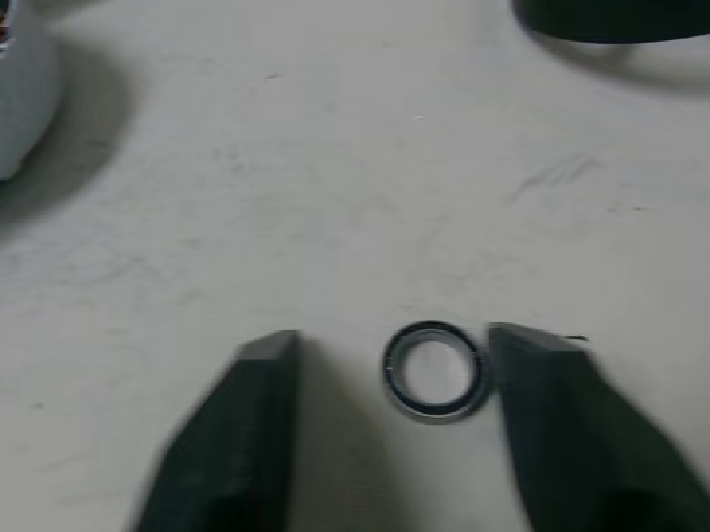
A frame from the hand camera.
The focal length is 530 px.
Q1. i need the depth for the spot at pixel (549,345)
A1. 86 millimeters

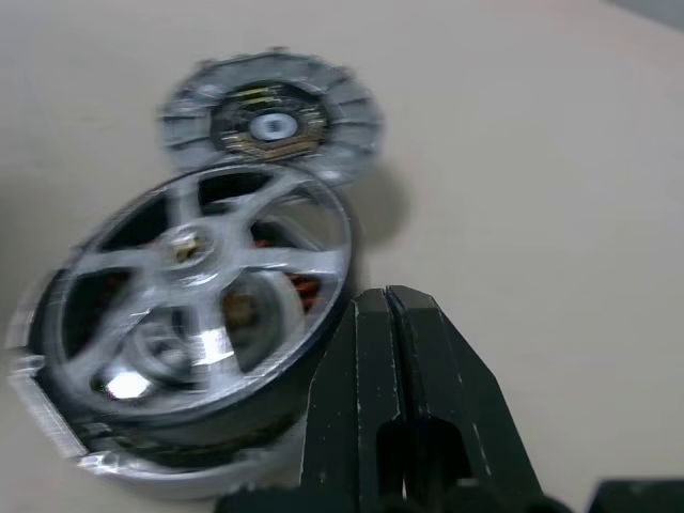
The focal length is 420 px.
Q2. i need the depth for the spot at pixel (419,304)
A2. 81 millimeters

